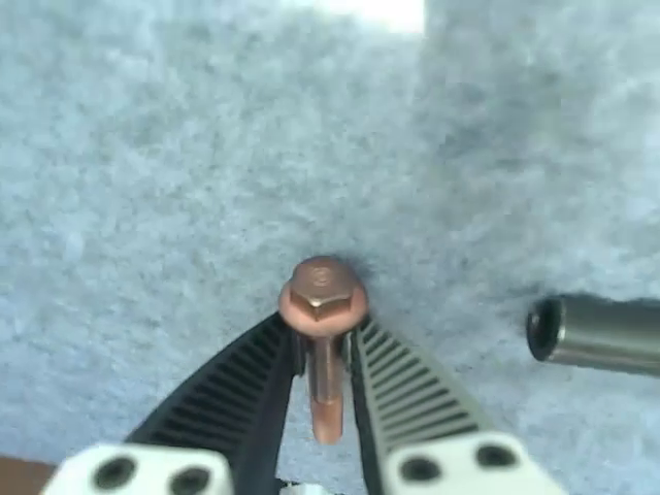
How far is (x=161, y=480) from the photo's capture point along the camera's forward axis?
0.229 feet

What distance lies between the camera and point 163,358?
0.18m

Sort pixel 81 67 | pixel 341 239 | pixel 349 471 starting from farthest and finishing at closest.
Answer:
pixel 349 471 > pixel 341 239 > pixel 81 67

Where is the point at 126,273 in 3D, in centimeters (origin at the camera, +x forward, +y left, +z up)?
(14.0, 6.1, -0.8)

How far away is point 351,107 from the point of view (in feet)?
0.28

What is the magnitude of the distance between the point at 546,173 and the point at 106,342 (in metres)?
0.16

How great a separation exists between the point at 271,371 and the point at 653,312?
0.09 metres

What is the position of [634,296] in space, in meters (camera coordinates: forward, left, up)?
(0.107, -0.070, -0.011)

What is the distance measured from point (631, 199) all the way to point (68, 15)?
0.359 ft

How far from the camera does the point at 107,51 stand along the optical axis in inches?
3.43

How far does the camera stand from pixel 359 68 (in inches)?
3.16

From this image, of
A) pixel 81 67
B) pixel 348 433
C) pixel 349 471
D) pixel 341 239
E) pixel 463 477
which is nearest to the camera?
pixel 463 477

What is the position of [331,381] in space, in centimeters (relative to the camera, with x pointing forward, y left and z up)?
(12.9, 0.0, -3.7)

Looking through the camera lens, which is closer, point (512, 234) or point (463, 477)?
point (463, 477)

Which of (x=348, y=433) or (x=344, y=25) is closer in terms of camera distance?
(x=344, y=25)

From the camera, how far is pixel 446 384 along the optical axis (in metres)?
0.09

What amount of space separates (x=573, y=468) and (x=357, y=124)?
167 mm

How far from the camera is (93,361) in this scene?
0.19 metres

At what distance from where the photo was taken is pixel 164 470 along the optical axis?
0.07 metres

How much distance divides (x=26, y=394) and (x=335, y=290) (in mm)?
209

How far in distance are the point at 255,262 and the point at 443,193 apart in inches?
2.14

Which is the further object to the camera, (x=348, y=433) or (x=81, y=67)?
(x=348, y=433)

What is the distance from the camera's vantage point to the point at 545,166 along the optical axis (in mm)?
87
